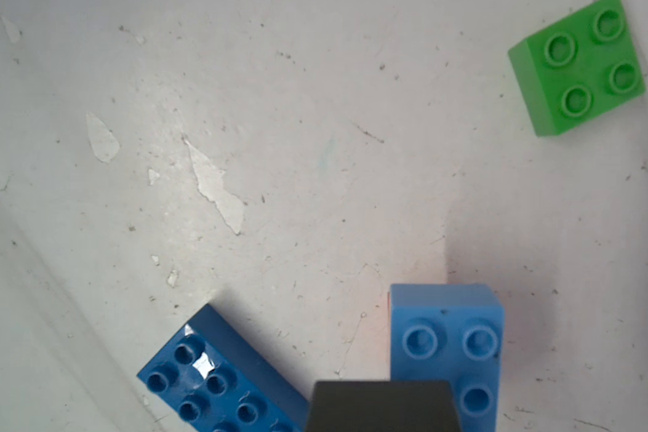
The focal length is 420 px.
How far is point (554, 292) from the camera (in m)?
0.17
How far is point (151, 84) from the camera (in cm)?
15.6
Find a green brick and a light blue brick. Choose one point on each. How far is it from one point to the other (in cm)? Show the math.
Green brick: at (575, 64), depth ≈ 13.6 cm
Light blue brick: at (444, 318), depth ≈ 11.5 cm
Difference across the image ≈ 8.8 cm
Depth difference = 13.6 − 11.5 = 2.1 cm
Total distance = √(difference across the image² + depth difference²) = √(8.8² + 2.1²) = 9.0 cm
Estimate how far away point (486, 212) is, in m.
0.17
